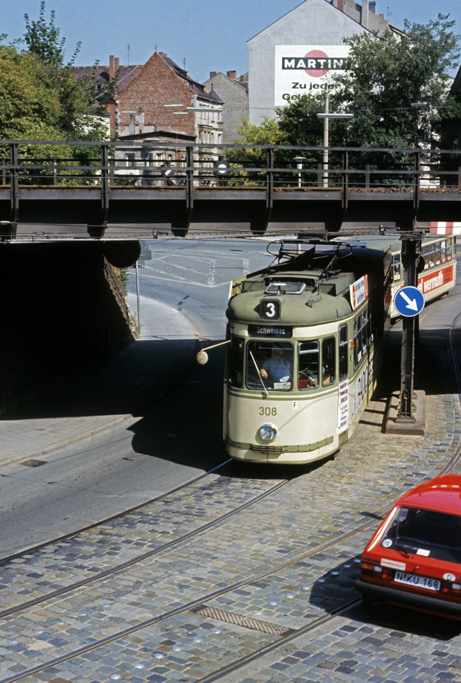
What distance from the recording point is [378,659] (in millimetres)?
7797

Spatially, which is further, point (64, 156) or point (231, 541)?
point (64, 156)

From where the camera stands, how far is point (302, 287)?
14414mm

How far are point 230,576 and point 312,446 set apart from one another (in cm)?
445

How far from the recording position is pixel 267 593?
9.53m

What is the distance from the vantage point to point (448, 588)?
813 cm

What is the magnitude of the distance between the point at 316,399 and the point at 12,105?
21.9 m

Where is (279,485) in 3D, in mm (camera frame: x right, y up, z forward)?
(883, -2618, 14070)

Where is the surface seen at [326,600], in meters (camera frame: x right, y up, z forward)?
(1.15, -3.12, 9.33)

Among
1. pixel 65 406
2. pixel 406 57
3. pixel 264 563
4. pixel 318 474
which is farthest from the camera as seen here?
pixel 406 57

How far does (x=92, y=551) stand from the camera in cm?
1102

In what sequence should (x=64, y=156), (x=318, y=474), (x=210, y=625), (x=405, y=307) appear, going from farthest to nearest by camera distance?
1. (x=64, y=156)
2. (x=405, y=307)
3. (x=318, y=474)
4. (x=210, y=625)

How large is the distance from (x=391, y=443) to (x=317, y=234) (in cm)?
496

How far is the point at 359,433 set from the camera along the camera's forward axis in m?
17.7

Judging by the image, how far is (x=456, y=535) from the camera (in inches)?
336

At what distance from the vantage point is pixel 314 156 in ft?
177

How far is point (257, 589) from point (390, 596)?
1.88m

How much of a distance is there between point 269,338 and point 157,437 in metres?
5.22

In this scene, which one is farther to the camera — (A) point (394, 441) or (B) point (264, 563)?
(A) point (394, 441)

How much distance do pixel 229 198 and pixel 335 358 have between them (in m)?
4.77

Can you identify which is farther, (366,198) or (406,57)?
(406,57)

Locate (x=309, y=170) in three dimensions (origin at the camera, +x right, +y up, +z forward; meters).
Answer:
(1.65, 3.59, 16.30)

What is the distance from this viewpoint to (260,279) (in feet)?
50.3
